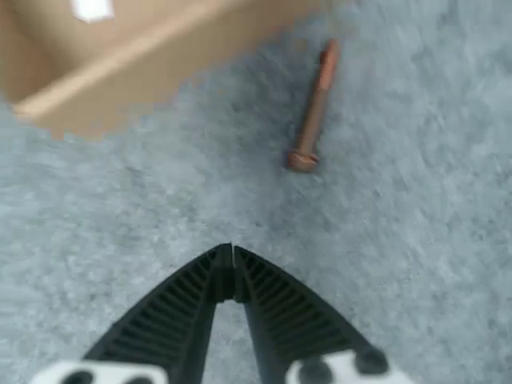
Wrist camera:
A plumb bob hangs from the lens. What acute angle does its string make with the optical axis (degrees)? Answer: About 1°.
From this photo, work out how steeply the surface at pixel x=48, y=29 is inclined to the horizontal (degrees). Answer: About 5°.
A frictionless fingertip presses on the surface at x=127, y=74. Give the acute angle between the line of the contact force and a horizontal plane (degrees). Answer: About 0°.
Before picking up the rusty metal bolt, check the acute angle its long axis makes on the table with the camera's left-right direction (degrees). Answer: About 77°.
